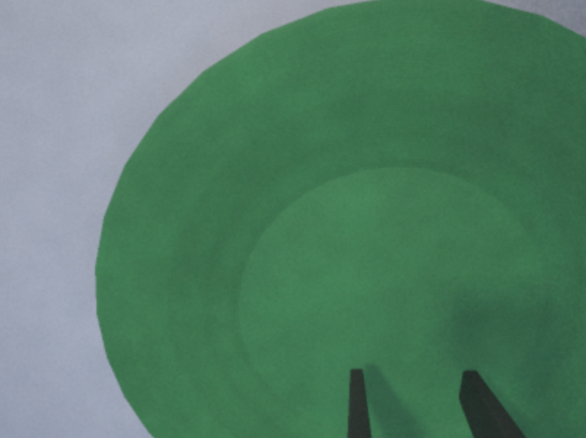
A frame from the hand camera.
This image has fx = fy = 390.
Operator: The spot at pixel (x=360, y=98) is it farther from camera than the plate at (x=402, y=257)?
Robot: Nope.
Operator: The spot at pixel (x=297, y=276) is it farther from camera than the spot at pixel (x=501, y=127)?
Robot: Yep.
Operator: The spot at pixel (x=180, y=345) is it farther from camera than the spot at pixel (x=205, y=142)?
Robot: Yep.
Operator: Give the 3D distance separating the plate at (x=402, y=257) and the spot at pixel (x=180, y=345). No need to be exact.
Robot: The distance from the plate at (x=402, y=257) to the spot at pixel (x=180, y=345) is 10 cm.
